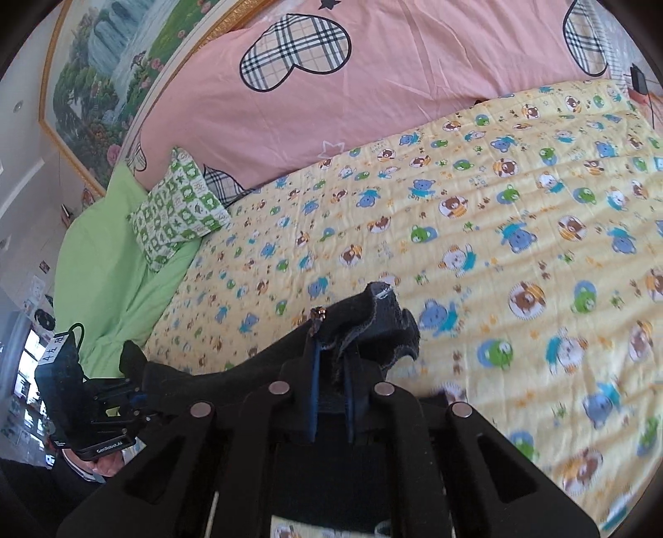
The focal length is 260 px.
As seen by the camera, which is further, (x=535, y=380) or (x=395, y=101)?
(x=395, y=101)

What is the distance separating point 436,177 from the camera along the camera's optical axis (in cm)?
27.6

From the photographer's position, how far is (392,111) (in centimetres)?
36.2

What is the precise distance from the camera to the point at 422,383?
0.167 metres

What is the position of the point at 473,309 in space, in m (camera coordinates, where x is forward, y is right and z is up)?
(0.176, 0.113, -0.028)

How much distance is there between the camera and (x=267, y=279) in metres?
0.387

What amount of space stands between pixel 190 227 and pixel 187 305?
0.668ft

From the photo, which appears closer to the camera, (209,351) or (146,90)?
(209,351)

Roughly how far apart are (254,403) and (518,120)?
424 mm

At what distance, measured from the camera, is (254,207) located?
1.747ft

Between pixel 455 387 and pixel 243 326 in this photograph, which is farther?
pixel 243 326

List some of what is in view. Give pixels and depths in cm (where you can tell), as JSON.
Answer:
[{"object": "green-and-white patterned pillow", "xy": [178, 206], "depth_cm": 54.5}, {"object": "pants", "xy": [373, 327]}, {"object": "green blanket", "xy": [104, 257]}]

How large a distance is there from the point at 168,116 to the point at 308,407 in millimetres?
671

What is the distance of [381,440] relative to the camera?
66 mm

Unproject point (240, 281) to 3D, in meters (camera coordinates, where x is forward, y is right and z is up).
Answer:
(0.426, -0.154, -0.013)

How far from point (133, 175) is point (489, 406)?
3.166ft

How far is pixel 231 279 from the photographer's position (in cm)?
44.5

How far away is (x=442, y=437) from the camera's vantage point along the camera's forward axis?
2.46 inches
